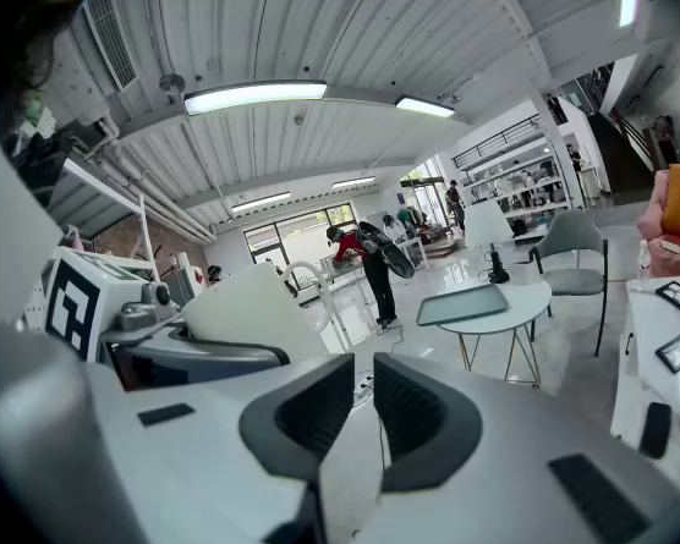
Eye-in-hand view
Depth ordering question: the spot at pixel [346, 300] in front of the spot at pixel [376, 92] relative to the camera? (Y/N)
N
please estimate depth for the spot at pixel [387, 182]
4.38 m
Find the distance between the spot at pixel [504, 344] and the camera.
1.00 m
